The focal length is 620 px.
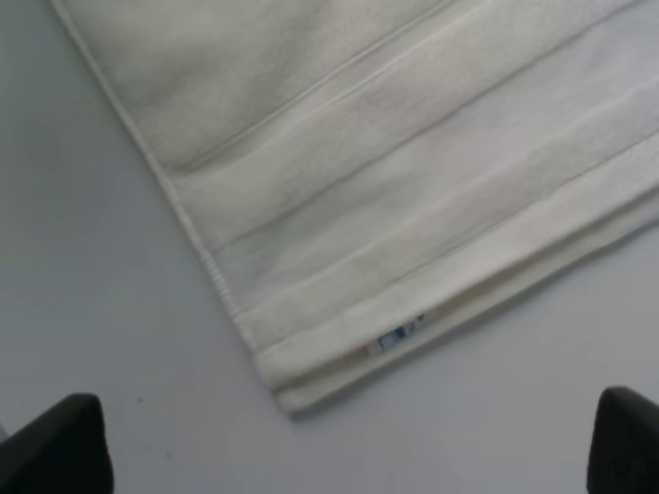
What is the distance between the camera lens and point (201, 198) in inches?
10.87

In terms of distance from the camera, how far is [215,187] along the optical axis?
27.5 centimetres

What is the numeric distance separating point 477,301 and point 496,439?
0.194 ft

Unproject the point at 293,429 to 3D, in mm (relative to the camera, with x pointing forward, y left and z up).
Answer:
(274, 15, -79)

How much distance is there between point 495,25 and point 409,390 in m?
0.157

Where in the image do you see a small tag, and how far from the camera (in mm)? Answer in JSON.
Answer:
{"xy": [401, 337], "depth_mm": 266}

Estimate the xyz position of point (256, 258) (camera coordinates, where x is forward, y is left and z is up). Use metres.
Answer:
(0.273, 0.031, -0.003)

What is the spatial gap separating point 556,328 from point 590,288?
0.070ft

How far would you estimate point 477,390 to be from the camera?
26.4 centimetres

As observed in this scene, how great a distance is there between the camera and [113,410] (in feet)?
0.935

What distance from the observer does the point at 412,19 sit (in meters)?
0.262

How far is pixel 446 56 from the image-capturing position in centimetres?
26.1

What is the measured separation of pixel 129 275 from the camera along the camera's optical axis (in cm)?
28.3

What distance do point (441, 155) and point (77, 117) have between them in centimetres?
16.4

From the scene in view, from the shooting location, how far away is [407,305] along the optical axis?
0.866 feet
